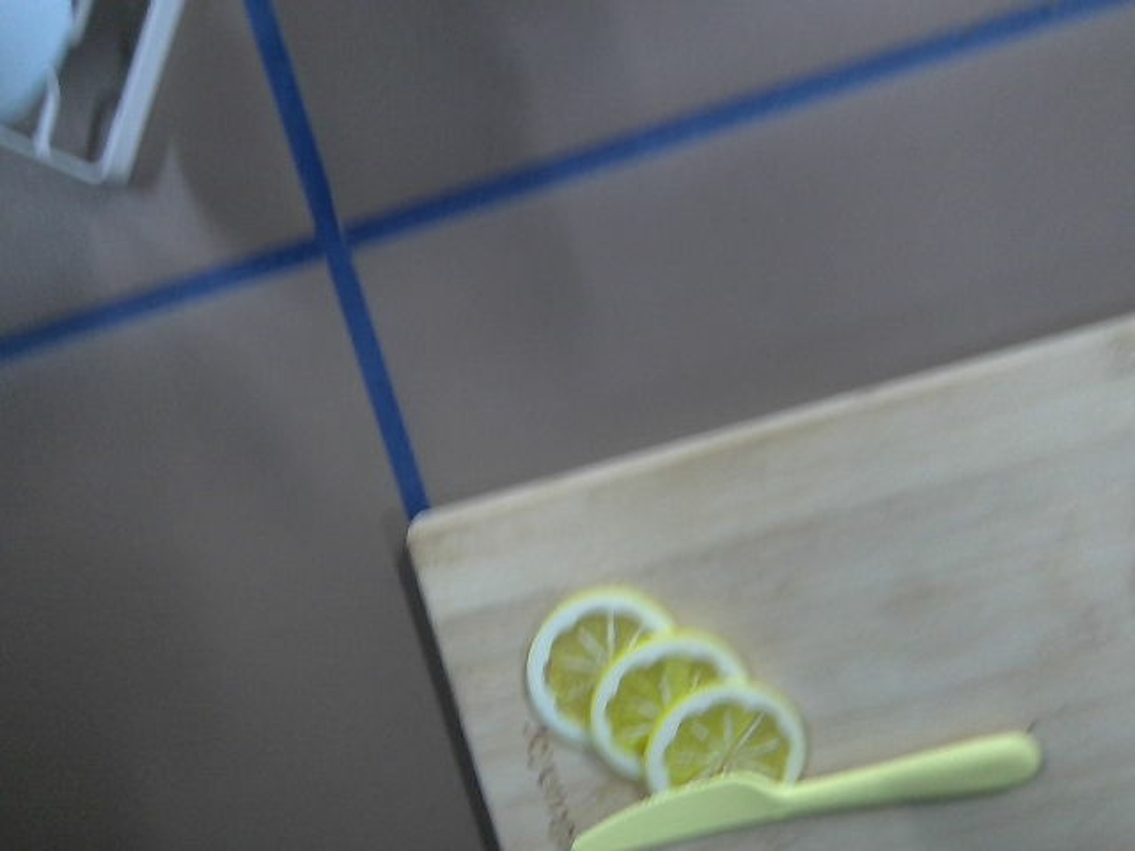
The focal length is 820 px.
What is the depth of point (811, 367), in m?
0.306
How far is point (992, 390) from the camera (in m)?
0.290
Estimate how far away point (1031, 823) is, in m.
0.310
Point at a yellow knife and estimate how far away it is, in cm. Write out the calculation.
Position in the image: (990, 763)
Edges: (594, 826), (1039, 753)
Size in pixels = √((1039 − 594)² + (826 − 753)²) = 451 px
Physical size ≈ 16.7 cm
Distance from the camera = focal length × physical size / size in pixels = 820 × 16.7 / 451 = 30.4 cm
